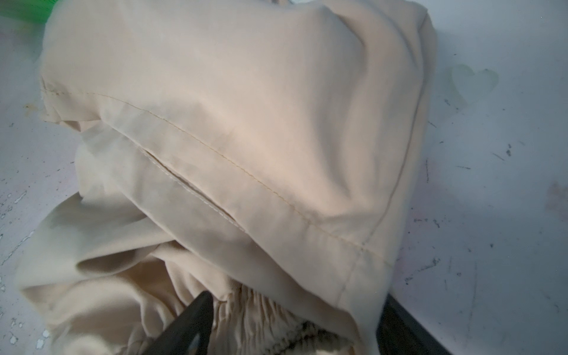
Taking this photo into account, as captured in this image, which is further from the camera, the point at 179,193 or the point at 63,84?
the point at 63,84

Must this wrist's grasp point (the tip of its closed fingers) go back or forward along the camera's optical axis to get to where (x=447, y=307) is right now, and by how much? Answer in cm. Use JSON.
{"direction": "forward", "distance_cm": 3.7}

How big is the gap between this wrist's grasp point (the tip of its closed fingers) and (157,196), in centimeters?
8.4

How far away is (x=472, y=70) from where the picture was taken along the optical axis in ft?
0.54

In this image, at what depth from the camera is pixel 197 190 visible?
108mm

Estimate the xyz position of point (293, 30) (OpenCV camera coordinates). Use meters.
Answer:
(0.003, -0.063, 0.087)

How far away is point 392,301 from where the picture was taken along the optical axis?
8.7cm

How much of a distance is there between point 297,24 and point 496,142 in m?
0.17

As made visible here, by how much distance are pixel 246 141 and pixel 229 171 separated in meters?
0.02

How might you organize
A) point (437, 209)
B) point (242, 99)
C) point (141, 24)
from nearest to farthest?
point (242, 99)
point (141, 24)
point (437, 209)

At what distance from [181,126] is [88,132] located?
0.310ft

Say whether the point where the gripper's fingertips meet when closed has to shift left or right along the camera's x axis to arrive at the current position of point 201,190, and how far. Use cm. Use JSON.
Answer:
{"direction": "left", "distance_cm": 4.4}

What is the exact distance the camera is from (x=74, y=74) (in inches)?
6.10

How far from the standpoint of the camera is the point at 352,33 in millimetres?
94

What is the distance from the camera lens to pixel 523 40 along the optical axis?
164 mm

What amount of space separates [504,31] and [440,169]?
0.424ft

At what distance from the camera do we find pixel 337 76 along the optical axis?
88 millimetres

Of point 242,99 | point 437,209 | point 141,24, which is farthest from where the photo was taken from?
point 437,209

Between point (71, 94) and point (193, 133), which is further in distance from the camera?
point (71, 94)

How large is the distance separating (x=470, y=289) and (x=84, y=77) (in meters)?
0.31

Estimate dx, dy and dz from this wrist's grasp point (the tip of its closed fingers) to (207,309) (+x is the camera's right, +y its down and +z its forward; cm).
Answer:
(-3.1, -0.5, -1.6)

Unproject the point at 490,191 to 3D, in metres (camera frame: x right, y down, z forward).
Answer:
(0.144, 0.004, 0.142)

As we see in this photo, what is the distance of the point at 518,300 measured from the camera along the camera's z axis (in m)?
0.13

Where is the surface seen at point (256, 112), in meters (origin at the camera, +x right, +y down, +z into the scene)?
(-0.015, -0.032, 0.094)

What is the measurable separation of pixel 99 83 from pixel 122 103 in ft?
0.10

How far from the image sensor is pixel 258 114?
0.309 ft
